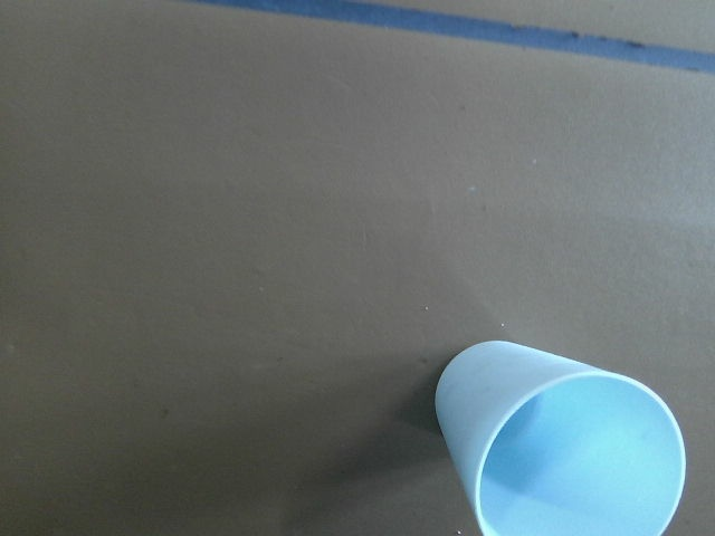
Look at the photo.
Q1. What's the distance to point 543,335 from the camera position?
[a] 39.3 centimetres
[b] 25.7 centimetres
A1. b

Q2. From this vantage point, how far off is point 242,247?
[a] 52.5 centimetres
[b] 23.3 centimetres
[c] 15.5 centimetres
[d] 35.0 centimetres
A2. b

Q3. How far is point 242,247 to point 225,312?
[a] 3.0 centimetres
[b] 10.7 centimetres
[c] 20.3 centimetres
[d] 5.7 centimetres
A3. a

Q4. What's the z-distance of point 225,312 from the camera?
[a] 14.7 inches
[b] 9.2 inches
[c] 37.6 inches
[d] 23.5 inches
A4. b

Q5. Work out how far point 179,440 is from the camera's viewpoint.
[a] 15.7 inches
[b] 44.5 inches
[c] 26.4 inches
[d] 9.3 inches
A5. d

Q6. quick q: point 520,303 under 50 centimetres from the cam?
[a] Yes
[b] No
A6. a

